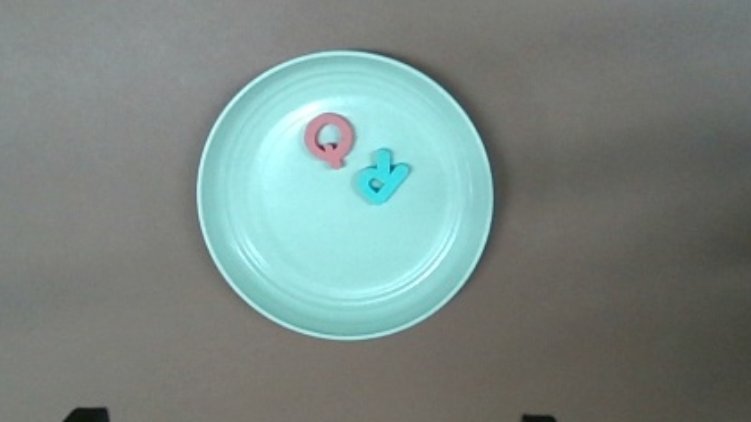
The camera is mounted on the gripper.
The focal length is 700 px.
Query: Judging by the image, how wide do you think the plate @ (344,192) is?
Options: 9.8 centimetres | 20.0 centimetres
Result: 20.0 centimetres
